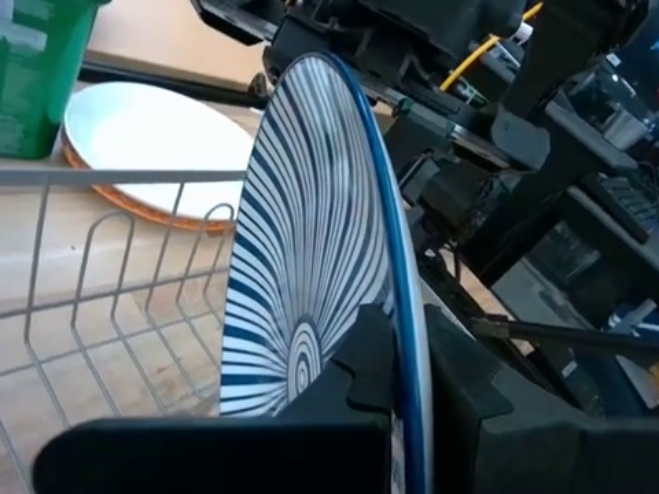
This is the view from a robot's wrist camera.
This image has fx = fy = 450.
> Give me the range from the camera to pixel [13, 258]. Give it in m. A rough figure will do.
The camera is 0.35 m from pixel [13, 258].
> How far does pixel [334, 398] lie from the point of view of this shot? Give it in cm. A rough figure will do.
That's 6 cm.
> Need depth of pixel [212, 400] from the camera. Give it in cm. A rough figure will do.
Roughly 36 cm.
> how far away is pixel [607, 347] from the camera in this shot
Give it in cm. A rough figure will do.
Close to 51 cm.
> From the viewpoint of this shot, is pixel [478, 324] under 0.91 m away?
yes
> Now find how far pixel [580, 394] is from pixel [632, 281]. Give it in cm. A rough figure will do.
Around 32 cm.
